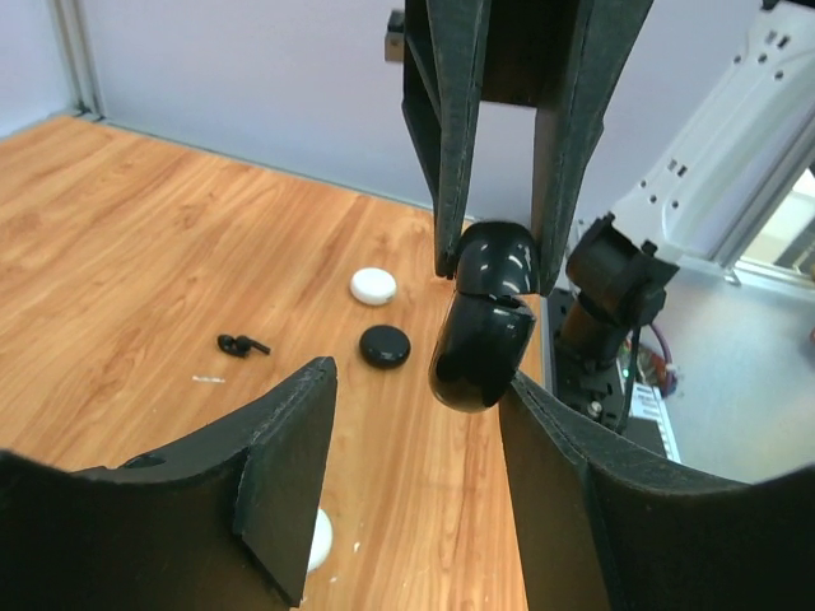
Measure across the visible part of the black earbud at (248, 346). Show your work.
Physical span ≈ 4.2 cm
Opposite edges: (219, 346), (268, 346)
Span in pixels = 268 − 219 = 49 px
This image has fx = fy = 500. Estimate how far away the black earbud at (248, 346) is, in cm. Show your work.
Depth = focal length × physical span ÷ span in pixels = 500 × 4.2 ÷ 49 = 42.9 cm
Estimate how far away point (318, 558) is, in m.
0.316
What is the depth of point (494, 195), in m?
0.784
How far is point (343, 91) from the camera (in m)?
0.720
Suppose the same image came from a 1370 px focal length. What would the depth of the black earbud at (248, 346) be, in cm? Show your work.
Depth = focal length × physical span ÷ span in pixels = 1370 × 4.2 ÷ 49 = 117.4 cm
